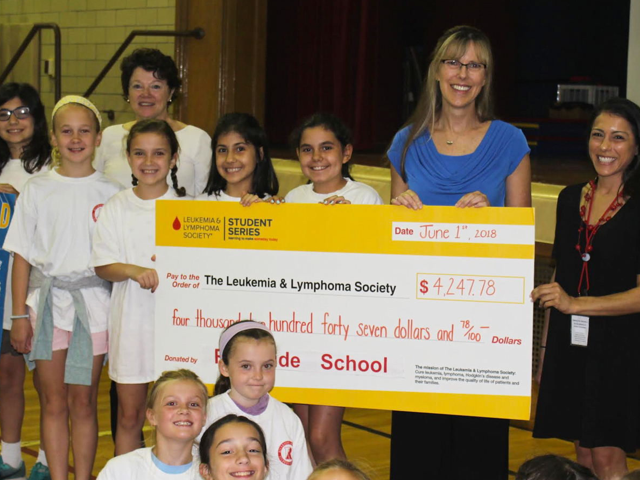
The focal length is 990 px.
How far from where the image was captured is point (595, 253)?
8.79 feet

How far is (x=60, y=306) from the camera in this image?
3.28m

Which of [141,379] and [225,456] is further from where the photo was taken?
[141,379]

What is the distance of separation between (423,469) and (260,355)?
22.0 inches

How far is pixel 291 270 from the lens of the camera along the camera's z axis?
115 inches

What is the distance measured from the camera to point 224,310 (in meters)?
2.97

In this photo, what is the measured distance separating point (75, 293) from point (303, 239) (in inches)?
34.5

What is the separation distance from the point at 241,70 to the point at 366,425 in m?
4.41

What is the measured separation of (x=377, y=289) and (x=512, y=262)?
1.29 feet

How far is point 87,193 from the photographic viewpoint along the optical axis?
330 centimetres

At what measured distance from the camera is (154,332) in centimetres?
312

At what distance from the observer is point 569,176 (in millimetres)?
5919

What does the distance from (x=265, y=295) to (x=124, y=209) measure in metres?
0.57

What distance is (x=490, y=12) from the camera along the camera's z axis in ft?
29.9

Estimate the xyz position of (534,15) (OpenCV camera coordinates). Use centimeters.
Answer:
(204, -214, 942)

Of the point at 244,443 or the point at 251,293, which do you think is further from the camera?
the point at 251,293

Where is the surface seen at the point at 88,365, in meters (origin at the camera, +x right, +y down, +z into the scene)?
(-0.76, 0.41, 3.25)

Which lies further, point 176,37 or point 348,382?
point 176,37

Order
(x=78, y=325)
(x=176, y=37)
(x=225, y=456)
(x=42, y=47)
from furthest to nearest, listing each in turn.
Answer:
(x=42, y=47) → (x=176, y=37) → (x=78, y=325) → (x=225, y=456)

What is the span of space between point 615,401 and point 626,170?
2.05 feet

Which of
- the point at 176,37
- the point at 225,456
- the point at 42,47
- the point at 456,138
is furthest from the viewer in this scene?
the point at 42,47

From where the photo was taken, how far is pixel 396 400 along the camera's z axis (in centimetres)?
278

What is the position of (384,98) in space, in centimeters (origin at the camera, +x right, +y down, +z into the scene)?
(58, -128, 889)
